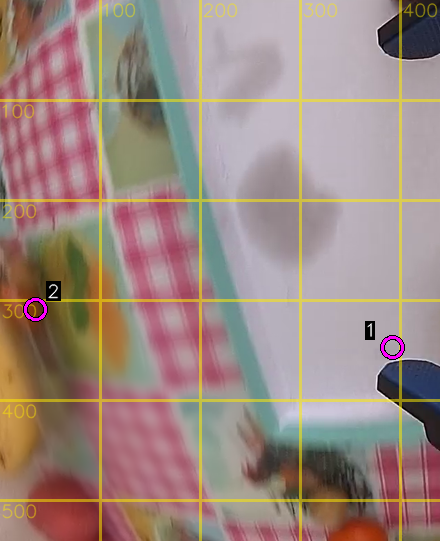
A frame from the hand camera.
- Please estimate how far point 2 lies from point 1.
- Just about 10.2 inches.
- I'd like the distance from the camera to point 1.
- Close to 7.6 inches.
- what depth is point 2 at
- 12.3 inches, roughly.
